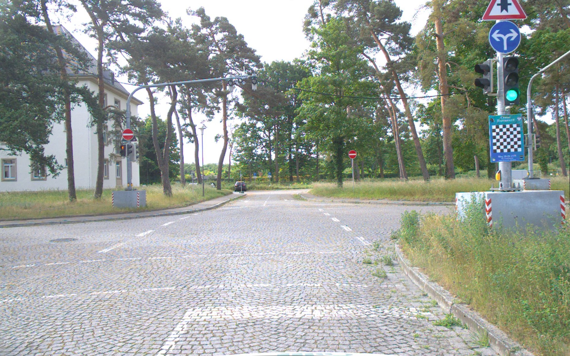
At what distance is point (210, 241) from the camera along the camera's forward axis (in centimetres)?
1235

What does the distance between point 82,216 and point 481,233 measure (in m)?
20.4

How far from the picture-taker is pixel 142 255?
33.6 feet

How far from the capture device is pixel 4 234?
15.9 m

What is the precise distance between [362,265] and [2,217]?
19.2 m

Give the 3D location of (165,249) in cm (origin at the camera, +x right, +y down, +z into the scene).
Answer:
(-284, 163, 1101)

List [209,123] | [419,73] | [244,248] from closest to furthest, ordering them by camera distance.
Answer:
[244,248]
[419,73]
[209,123]

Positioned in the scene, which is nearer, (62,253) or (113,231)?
(62,253)

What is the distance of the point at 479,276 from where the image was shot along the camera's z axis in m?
6.08

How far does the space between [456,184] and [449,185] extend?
1.36 ft

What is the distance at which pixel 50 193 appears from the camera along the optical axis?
4223cm

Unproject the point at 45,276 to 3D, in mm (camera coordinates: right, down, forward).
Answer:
(-4383, 1736, 8594)

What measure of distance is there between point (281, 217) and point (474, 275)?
13.5 metres

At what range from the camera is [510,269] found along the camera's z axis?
5.43 m

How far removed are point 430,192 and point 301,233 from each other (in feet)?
60.3

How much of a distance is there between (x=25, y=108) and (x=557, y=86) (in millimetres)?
61572

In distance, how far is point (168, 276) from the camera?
7.81m

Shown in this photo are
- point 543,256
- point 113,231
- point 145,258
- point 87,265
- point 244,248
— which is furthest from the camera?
point 113,231

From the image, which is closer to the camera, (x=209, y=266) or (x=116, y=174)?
(x=209, y=266)

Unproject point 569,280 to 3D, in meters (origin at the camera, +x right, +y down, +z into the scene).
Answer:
(2.92, 1.05, 5.01)

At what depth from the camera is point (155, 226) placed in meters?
16.6

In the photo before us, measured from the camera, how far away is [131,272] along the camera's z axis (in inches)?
333

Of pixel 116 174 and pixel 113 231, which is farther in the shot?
pixel 116 174
